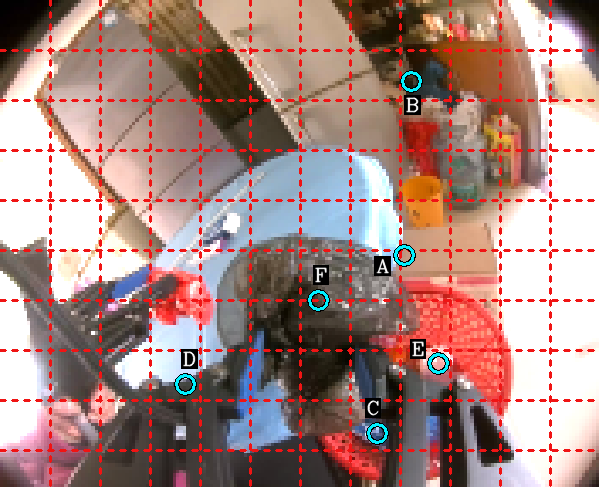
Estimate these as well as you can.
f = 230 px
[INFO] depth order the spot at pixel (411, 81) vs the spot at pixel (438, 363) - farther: the spot at pixel (411, 81)
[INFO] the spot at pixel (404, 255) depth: 46.0cm
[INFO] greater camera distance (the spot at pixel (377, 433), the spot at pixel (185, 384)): the spot at pixel (377, 433)
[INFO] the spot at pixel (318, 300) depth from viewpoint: 10.2cm
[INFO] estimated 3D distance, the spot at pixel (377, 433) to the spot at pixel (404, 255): 35.3cm
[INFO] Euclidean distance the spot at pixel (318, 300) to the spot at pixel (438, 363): 29.3cm
